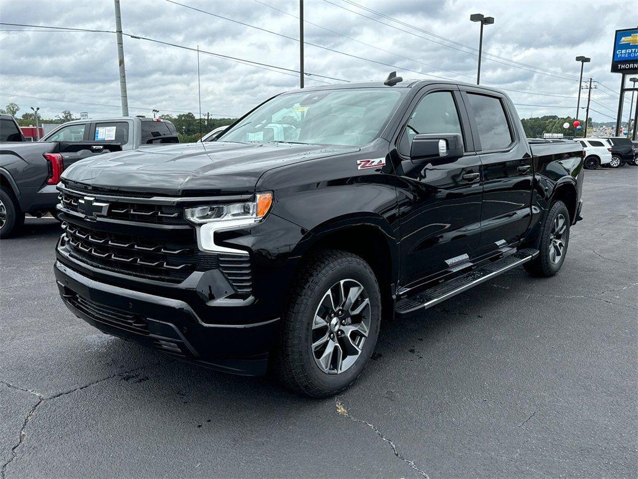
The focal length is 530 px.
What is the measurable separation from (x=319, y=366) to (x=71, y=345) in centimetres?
202

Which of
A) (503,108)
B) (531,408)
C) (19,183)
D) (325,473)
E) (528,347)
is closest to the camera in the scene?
(325,473)

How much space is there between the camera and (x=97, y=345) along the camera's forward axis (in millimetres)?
3918

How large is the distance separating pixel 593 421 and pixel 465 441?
0.79m

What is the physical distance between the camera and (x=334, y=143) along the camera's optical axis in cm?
368

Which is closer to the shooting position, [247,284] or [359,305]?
[247,284]

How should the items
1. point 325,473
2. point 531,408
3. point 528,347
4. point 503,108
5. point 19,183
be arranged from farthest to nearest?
point 19,183 → point 503,108 → point 528,347 → point 531,408 → point 325,473

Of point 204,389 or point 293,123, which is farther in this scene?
point 293,123

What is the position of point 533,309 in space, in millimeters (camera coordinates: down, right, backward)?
(644, 1966, -4879)

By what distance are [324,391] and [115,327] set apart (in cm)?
124

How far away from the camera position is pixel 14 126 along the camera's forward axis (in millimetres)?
11250

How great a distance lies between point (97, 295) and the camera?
2.92 metres

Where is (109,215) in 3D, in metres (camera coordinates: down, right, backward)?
(-0.13, -1.13, -2.88)

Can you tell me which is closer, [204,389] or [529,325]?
[204,389]

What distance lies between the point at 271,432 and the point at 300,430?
0.16 m

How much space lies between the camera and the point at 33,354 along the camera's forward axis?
12.3 feet

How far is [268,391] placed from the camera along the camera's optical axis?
3291 millimetres

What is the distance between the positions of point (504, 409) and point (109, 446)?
2.17 meters

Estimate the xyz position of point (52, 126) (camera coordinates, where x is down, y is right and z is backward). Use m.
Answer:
(-9.04, -21.28, -42.44)

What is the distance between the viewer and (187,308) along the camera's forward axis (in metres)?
2.64

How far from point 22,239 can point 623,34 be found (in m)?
51.4

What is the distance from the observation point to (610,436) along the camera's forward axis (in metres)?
2.80

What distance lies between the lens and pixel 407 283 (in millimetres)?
3752
